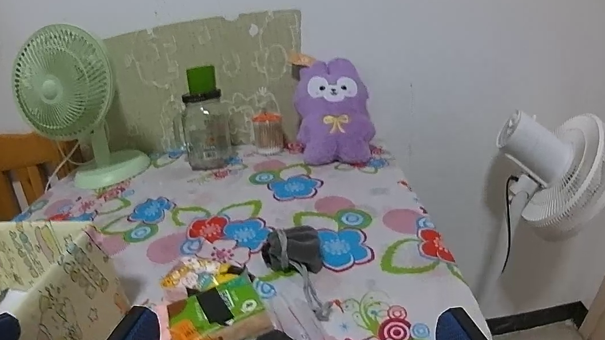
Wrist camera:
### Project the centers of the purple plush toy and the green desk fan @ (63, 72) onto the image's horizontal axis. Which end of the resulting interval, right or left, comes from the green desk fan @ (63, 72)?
left

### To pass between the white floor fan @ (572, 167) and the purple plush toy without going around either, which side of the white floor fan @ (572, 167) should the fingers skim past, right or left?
left

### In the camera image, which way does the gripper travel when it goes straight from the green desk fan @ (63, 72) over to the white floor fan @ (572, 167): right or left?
right

